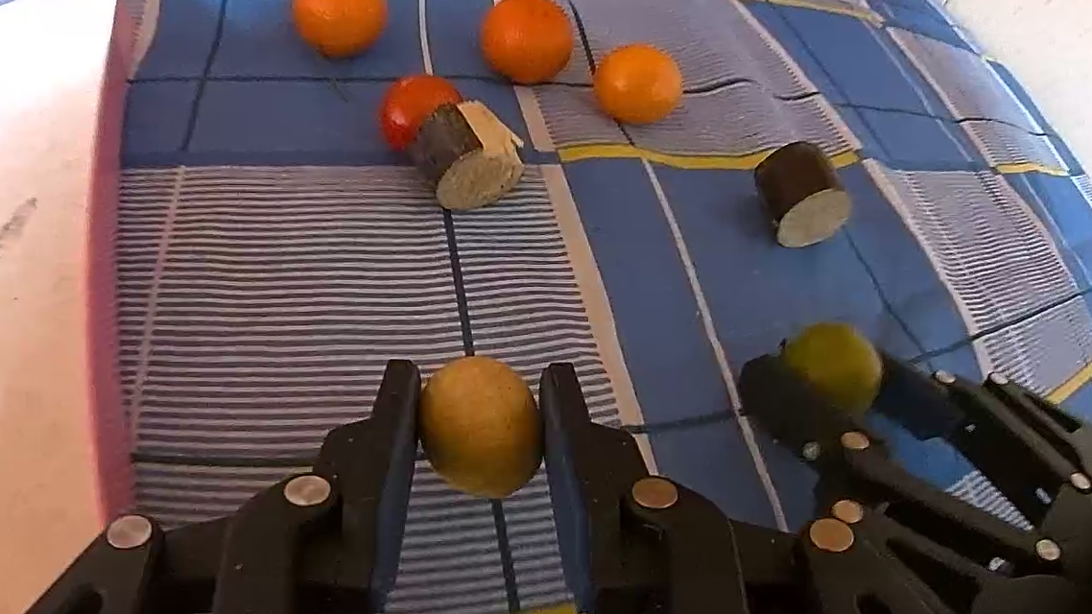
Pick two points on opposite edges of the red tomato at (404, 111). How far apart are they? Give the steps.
Real size ≈ 2.8 cm
Opposite edges: (382, 131), (442, 78)
Size in the image = √((442 - 382)² + (131 - 78)²) = 80 px
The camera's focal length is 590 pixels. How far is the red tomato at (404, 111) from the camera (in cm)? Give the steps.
Depth = focal length · real size / size in the image = 590 · 2.8 / 80 = 20.6 cm
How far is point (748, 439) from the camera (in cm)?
15.3
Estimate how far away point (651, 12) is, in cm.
29.9
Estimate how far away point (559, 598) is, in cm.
12.0
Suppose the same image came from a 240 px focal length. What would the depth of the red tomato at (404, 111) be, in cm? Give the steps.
Depth = focal length · real size / size in the image = 240 · 2.8 / 80 = 8.4 cm
